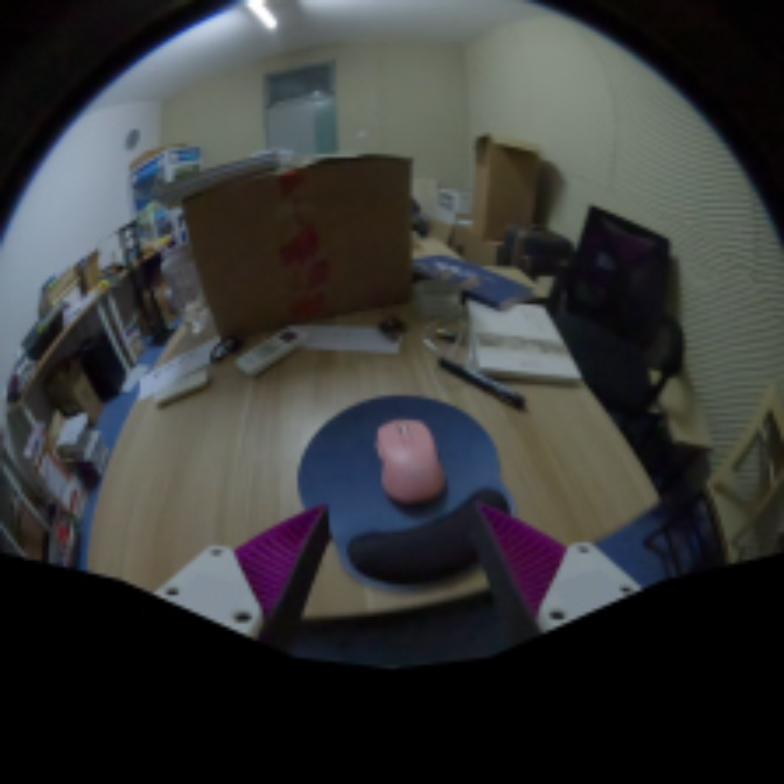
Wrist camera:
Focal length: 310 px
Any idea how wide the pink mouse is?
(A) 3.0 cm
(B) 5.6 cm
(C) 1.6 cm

B

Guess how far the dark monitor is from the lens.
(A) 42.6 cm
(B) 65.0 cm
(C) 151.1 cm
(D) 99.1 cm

D

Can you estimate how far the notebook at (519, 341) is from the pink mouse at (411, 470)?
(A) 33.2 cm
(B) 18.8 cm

A

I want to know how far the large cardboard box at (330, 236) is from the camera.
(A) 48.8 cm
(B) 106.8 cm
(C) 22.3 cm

A

